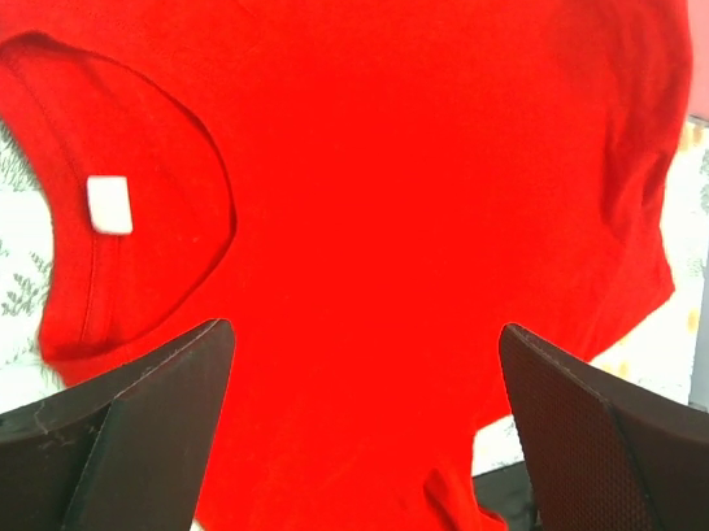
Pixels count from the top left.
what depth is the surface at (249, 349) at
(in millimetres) 295 millimetres.
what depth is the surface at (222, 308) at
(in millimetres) 284 millimetres.
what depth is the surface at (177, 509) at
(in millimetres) 110 millimetres.
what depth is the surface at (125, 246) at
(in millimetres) 253 millimetres.
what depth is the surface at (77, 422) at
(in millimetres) 77 millimetres.
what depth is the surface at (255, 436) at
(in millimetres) 302 millimetres.
